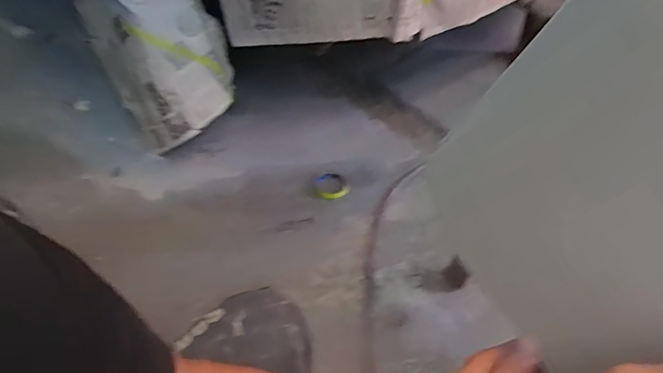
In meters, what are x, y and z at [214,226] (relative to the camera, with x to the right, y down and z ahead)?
(-0.281, 0.096, 1.054)

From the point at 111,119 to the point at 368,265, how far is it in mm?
929

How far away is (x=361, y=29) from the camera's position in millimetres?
980

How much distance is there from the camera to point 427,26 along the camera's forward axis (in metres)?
1.09

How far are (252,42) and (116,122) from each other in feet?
1.89

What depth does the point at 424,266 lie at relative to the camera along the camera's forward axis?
95.6cm

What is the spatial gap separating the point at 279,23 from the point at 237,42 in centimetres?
11.3

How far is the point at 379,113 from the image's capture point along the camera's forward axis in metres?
1.39

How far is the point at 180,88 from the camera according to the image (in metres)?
1.02

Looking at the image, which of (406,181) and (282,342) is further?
(406,181)

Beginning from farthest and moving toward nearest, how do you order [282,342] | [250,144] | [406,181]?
[250,144] > [406,181] > [282,342]

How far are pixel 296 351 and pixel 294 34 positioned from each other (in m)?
0.78

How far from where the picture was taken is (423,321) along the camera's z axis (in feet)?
2.78

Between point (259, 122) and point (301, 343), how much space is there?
94.7 centimetres

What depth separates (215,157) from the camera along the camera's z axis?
4.197 feet

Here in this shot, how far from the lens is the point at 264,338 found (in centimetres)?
46.0

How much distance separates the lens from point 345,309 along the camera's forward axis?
89.1 cm

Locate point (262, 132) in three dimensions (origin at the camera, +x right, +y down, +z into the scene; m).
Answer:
(-0.203, -0.161, 1.302)

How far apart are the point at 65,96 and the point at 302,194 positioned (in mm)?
877

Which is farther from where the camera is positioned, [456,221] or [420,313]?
[456,221]

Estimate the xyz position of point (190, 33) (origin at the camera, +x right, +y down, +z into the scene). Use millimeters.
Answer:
(-317, -343, 987)

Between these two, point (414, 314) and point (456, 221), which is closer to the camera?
point (414, 314)

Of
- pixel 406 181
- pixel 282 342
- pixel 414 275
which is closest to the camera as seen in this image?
pixel 282 342
